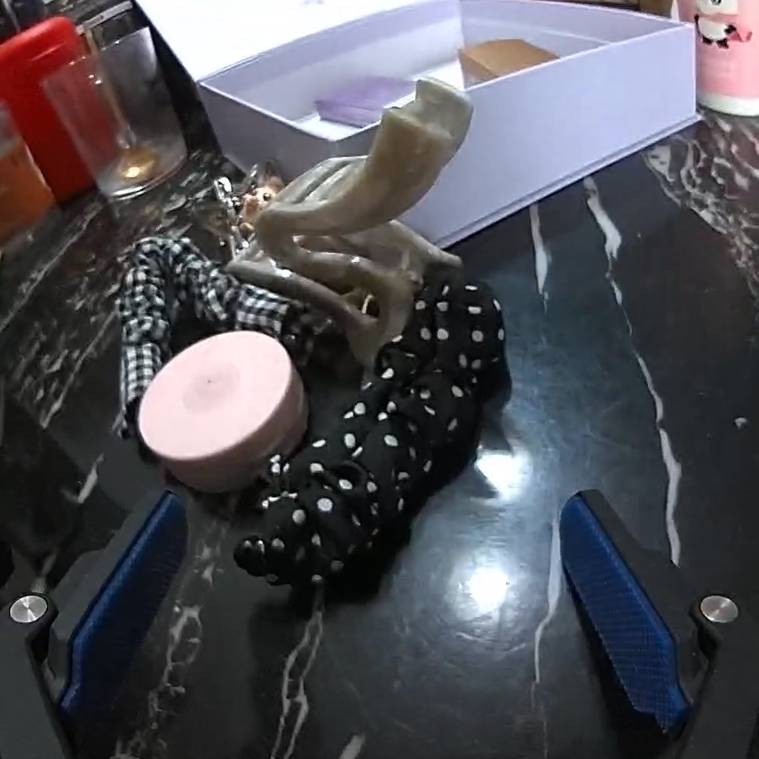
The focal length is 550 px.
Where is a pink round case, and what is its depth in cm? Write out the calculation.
Position in the image: (226, 412)
Edge pixels: (159, 463), (290, 356)
Span in the image = √((290 − 159)² + (463 − 356)²) = 169 px
Real span ≈ 4.8 cm
Distance = focal length × real span ÷ span in the image = 550 × 4.8 ÷ 169 = 15.6 cm
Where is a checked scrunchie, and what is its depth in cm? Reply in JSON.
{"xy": [173, 288], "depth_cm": 20.6}
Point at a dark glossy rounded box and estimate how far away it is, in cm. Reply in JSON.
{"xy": [22, 456], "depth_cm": 13.5}
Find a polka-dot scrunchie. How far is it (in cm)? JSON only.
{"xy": [386, 447], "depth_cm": 12.4}
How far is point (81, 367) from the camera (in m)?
0.217
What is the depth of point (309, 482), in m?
0.121
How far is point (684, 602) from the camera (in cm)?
7.0
